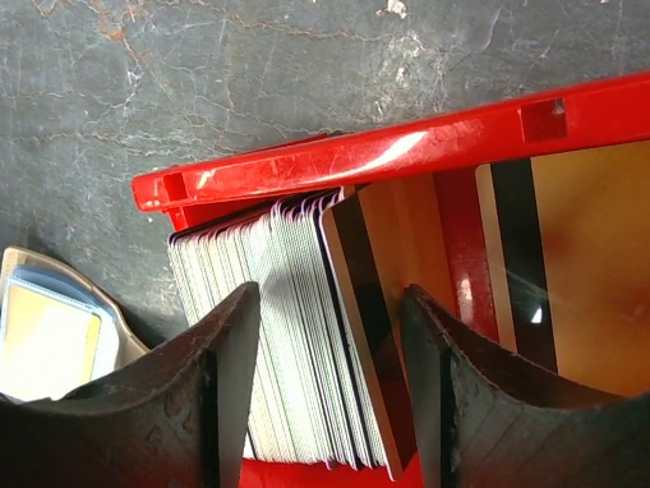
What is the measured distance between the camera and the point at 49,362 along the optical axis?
1.004ft

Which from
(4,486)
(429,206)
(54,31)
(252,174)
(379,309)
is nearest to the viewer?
(4,486)

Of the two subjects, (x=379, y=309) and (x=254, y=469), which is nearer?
(x=379, y=309)

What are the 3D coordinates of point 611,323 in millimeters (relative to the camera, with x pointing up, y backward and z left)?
(-26, -162, -94)

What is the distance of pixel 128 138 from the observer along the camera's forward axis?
0.243 m

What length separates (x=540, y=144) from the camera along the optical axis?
0.086m

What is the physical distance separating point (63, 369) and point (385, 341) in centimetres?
24.0

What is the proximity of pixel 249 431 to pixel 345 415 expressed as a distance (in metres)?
0.043

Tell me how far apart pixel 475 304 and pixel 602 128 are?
110mm

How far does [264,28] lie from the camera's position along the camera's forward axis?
192 millimetres

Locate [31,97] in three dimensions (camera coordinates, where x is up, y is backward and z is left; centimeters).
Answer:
(7.9, -26.8, 15.8)

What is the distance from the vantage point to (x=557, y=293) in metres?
0.167

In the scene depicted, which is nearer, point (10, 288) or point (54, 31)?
point (54, 31)

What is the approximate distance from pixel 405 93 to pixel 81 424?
15.5cm

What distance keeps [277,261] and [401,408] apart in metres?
0.059

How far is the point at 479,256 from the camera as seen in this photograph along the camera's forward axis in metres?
0.176

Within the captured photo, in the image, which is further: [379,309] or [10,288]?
[10,288]

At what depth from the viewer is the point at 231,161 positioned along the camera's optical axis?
4.65 inches

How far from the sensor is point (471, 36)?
15.8cm

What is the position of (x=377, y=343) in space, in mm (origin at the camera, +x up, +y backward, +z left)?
(-29, -148, -15)

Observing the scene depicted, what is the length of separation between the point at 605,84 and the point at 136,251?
9.33 inches

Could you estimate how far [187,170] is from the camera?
0.413ft

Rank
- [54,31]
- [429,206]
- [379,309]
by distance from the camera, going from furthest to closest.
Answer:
[54,31]
[429,206]
[379,309]
